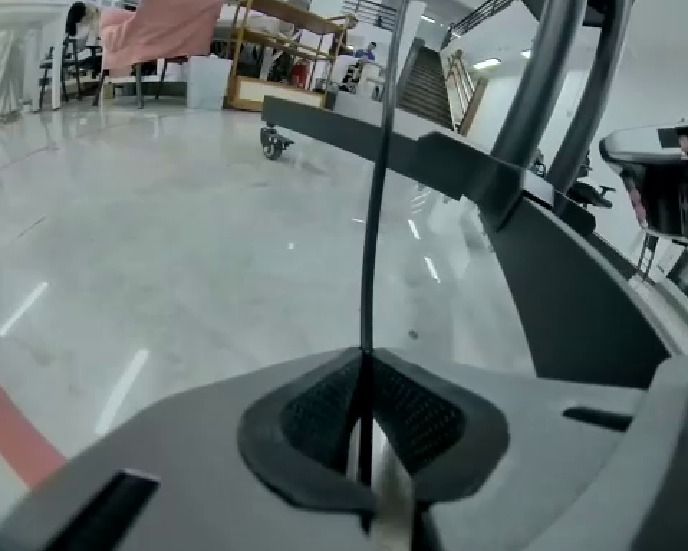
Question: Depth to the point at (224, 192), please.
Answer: 10.1 in

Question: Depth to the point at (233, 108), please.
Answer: 38.2 in

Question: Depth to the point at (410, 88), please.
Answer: 129.4 in

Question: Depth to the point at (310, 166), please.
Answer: 16.8 in

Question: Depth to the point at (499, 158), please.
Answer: 7.6 in

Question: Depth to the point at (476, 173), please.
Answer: 8.7 in

